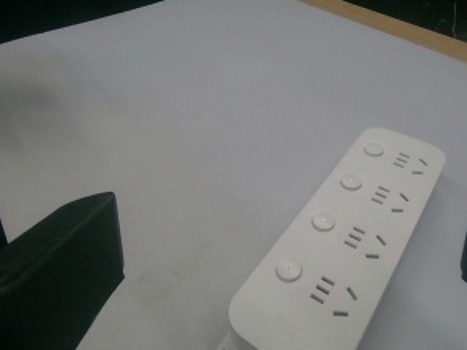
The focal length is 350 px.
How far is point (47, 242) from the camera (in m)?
0.067
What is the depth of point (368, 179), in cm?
24.9
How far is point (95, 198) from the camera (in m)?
0.086
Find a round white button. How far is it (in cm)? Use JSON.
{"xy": [373, 149], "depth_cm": 27.0}
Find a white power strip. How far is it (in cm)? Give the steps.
Pixel: (307, 296)
Edges: (282, 236), (384, 286)
Span in pixels = √((384 − 282)² + (286 − 236)²) = 114 px
Actual span ≈ 6.4 cm
Depth = focal length × actual span / span in pixels = 350 × 6.4 / 114 = 19.6 cm
